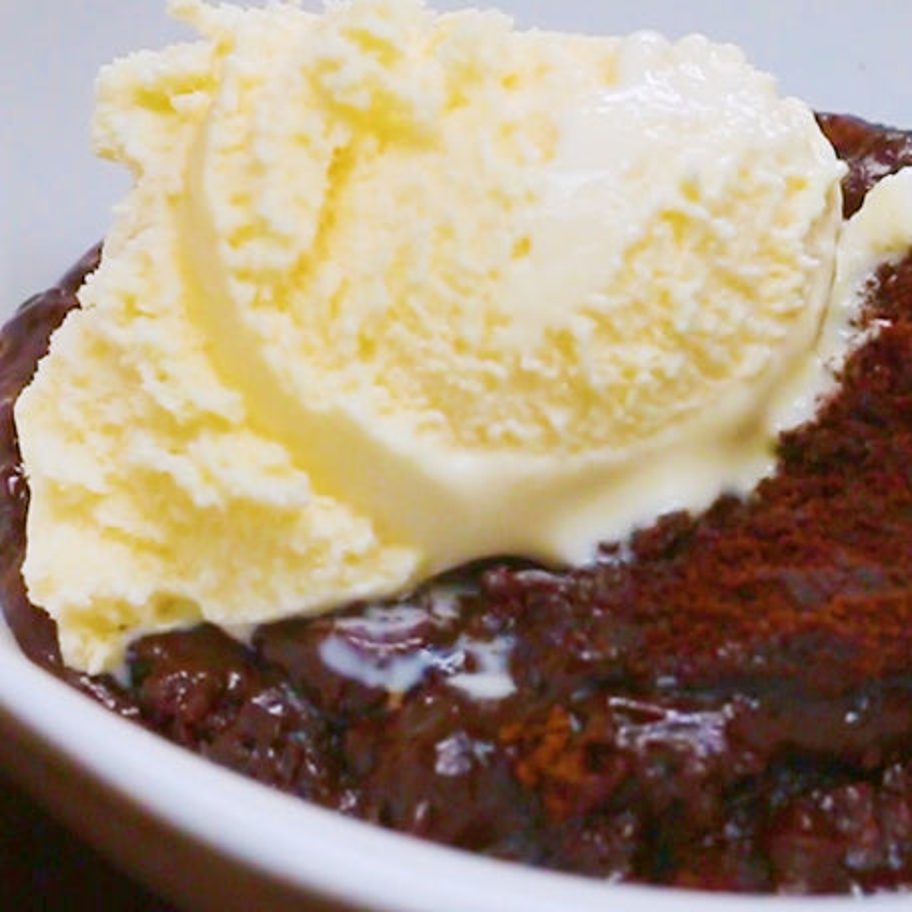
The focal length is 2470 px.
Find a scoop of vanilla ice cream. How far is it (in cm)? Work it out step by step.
Position in the image: (413, 309)
Opposite edges: (29, 453), (828, 153)
Span in pixels = sqrt((828 - 29)^2 + (453 - 153)^2) = 853 px
Actual span ≈ 6.8 cm
Distance from the camera = focal length * actual span / span in pixels = 2470 * 6.8 / 853 = 19.7 cm
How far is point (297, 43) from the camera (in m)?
0.210
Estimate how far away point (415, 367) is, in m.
0.193
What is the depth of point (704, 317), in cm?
19.3
